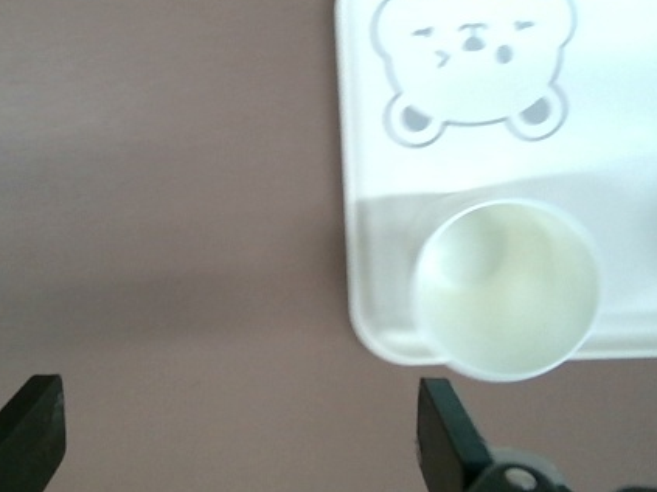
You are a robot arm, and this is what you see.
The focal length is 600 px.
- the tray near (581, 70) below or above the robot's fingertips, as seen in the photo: above
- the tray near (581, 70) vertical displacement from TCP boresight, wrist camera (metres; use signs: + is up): +0.107
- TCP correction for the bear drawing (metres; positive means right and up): (+0.110, +0.120)
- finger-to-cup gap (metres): 0.210
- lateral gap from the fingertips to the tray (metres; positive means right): +0.166
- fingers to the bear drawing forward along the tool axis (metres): 0.158
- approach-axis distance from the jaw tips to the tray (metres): 0.155
